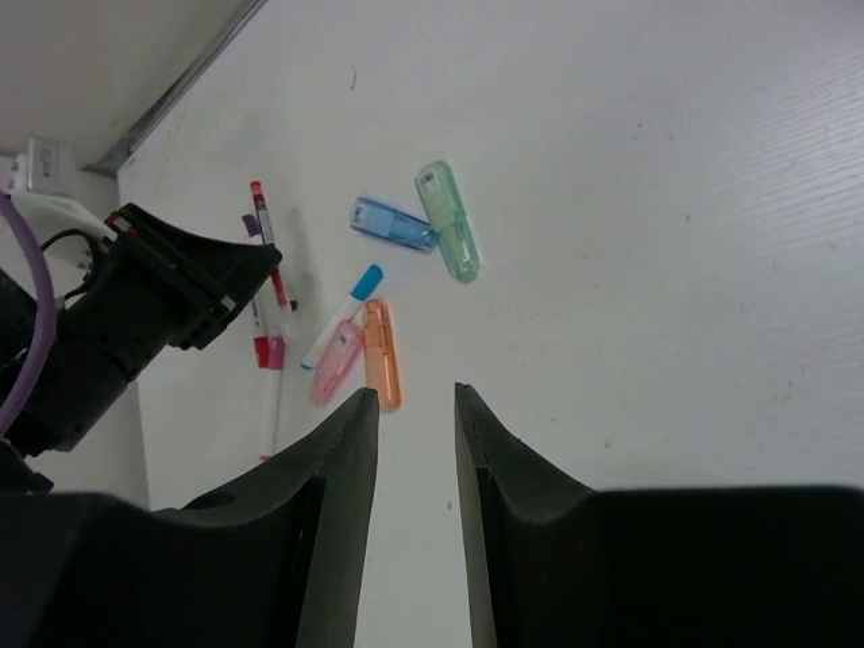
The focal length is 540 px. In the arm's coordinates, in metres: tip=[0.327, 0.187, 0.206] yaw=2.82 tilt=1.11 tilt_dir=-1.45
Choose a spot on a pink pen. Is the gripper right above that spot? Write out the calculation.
Pink pen: pixel (346, 344)
Where the gripper would land: (650, 378)
Gap right in the image ~ -0.233 m
Gap up in the image ~ 0.026 m
Image right, in the arm's axes = (cos(yaw), sin(yaw)) = (cos(2.82), sin(2.82)) = (-0.949, 0.316)
Image up, in the arm's axes = (-sin(yaw), cos(yaw)) = (-0.316, -0.949)
Move = gap right * image right + gap up * image up = -0.233 * (-0.949, 0.316) + 0.026 * (-0.316, -0.949) = (0.213, -0.098) m
New position = tip + move = (0.327, 0.187) + (0.213, -0.098) = (0.540, 0.089) m
Distance to move = sqrt(0.213**2 + (-0.098)**2) = 0.234 m
Lined up (within 0.02 m)? 0.234 >= 0.02, so no
